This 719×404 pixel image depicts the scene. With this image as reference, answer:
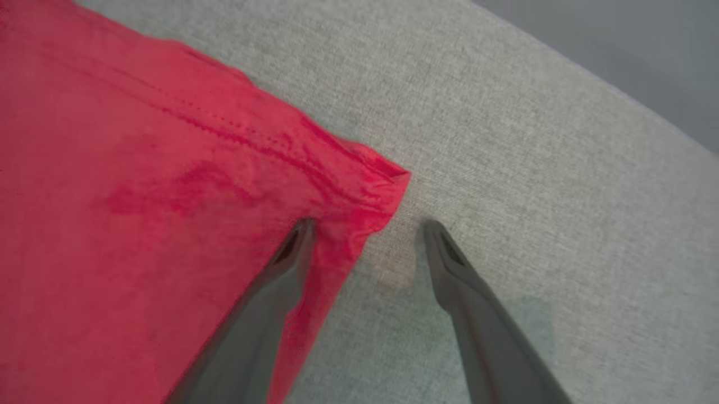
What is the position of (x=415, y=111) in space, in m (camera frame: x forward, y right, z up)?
(0.106, 0.022, 0.035)

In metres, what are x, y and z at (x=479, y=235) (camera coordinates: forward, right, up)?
(0.110, 0.049, -0.014)

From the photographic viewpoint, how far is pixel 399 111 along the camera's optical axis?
106 mm

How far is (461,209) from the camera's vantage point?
108 millimetres

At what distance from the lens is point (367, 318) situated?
0.10 metres

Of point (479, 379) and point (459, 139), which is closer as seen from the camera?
point (479, 379)

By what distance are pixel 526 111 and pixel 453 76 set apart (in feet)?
0.11

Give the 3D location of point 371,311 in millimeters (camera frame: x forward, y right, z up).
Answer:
(104, 5, -41)

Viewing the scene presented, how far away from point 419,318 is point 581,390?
86mm

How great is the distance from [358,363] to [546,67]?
0.14 metres

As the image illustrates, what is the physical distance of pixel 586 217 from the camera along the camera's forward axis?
0.12 m

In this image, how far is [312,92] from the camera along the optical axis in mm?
102

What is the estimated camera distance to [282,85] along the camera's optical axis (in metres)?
0.10

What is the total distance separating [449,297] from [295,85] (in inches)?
3.53

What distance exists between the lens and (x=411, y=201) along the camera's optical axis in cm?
10.4

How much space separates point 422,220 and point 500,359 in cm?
5.4

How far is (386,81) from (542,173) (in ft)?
0.24

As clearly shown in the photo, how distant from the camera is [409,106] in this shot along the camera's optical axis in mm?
106

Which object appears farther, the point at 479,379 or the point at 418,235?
the point at 418,235

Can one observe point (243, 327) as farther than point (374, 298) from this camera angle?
No

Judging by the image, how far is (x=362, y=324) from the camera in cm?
10.4
